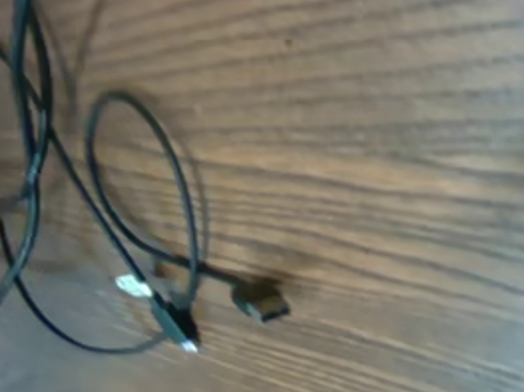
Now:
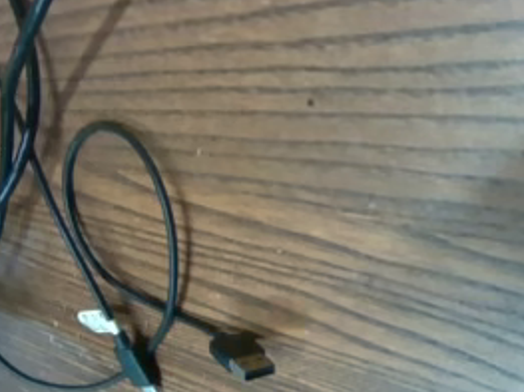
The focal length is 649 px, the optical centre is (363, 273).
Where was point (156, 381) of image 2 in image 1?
[193, 336]
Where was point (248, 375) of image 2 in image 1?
[263, 317]
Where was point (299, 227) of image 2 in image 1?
[298, 169]
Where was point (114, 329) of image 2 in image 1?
[148, 291]
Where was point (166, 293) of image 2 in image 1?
[188, 251]
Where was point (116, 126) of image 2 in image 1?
[122, 95]
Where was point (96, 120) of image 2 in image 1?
[105, 92]
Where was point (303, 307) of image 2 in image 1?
[313, 247]
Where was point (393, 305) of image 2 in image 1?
[394, 234]
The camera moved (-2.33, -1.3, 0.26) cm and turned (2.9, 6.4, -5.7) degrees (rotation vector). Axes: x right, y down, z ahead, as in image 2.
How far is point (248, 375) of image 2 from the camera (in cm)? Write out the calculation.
Same point in image 1: (263, 317)
Lens distortion: small
Corrected for the turn = (263, 317) rotated by (-2.9, -6.4, 5.7) degrees = (181, 337)
Disparity in x = 181 − 248 = -67 px
Pixels from centre = 181 − 363 = -182 px
Depth = (focal length × move right − pixels from centre × move ahead) / disparity = (649 × (-2.33) − (-182) × 0.26) / (-67) = (-1512.17 − (-47.32)) / (-67) = -1464.85 / (-67) = 21.9 cm
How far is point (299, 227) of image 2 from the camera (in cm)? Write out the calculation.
Same point in image 1: (298, 169)
Lens distortion: small
Corrected for the turn = (298, 169) rotated by (-2.9, -6.4, 5.7) degrees = (234, 191)
Disparity in x = 234 − 299 = -65 px
Pixels from centre = 234 − 363 = -129 px
Depth = (focal length × move right − pixels from centre × move ahead) / disparity = (649 × (-2.33) − (-129) × 0.26) / (-65) = (-1512.17 − (-33.54)) / (-65) = -1478.63 / (-65) = 22.7 cm
